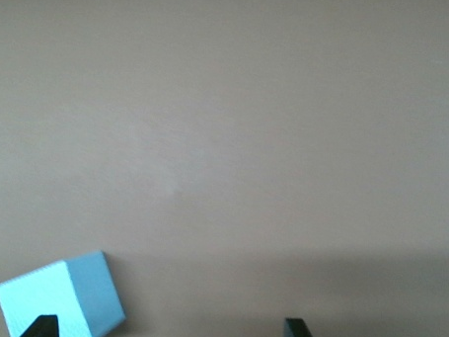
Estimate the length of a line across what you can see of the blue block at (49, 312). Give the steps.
True size ≈ 8.4 cm
Edge pixels: (7, 327), (115, 289)
Apparent size = √((115 − 7)² + (327 − 289)²) = 114 px
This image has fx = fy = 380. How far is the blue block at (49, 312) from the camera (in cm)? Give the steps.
Distance = focal length × true size ÷ apparent size = 380 × 8.4 ÷ 114 = 28.0 cm
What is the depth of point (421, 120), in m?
0.29
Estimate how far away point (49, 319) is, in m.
0.14
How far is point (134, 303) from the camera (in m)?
0.32
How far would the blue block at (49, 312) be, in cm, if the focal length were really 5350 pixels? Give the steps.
Distance = focal length × true size ÷ apparent size = 5350 × 8.4 ÷ 114 = 394.2 cm
